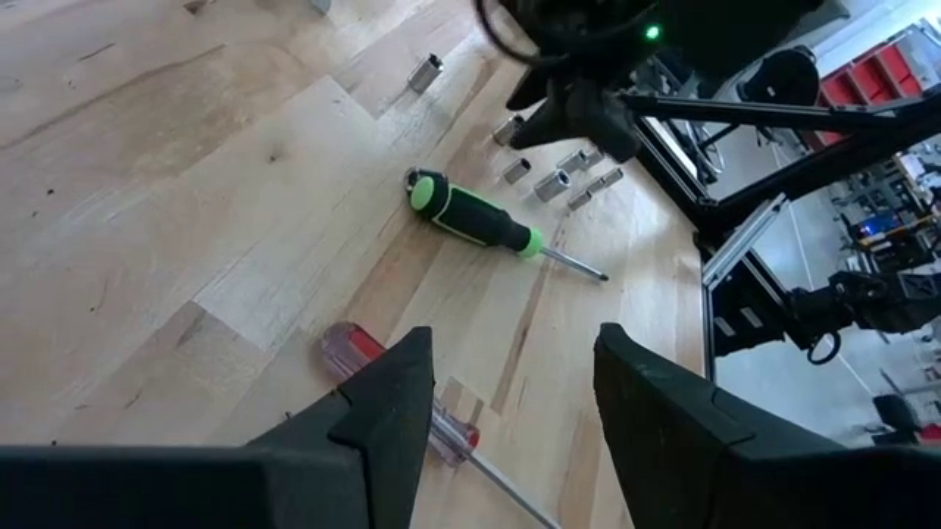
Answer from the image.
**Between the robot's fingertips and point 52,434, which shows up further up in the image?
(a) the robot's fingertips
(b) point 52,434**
a

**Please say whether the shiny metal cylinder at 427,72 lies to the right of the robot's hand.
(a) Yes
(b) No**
b

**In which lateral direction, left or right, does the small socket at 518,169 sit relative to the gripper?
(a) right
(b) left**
a

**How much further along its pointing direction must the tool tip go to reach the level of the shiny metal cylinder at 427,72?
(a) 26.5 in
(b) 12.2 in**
b

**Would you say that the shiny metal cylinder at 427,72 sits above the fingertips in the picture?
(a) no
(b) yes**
b

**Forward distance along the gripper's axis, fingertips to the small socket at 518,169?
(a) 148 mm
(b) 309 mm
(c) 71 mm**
b

